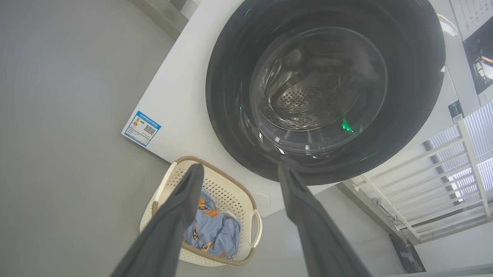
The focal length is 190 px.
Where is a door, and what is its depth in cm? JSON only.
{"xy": [231, 115], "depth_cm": 43.4}
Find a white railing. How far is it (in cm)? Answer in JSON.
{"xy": [443, 173], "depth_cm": 153.9}
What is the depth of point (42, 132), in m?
0.421
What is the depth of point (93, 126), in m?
0.516
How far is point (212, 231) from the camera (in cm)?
47.7
